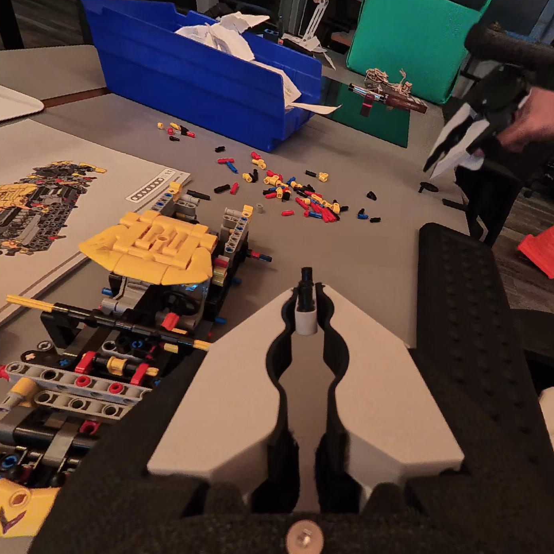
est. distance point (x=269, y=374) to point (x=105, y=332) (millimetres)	166
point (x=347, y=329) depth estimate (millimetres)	101
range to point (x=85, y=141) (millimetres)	421
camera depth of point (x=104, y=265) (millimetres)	183
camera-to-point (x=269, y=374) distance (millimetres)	85
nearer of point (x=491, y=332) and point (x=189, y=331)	point (x=189, y=331)
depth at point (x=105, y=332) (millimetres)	213
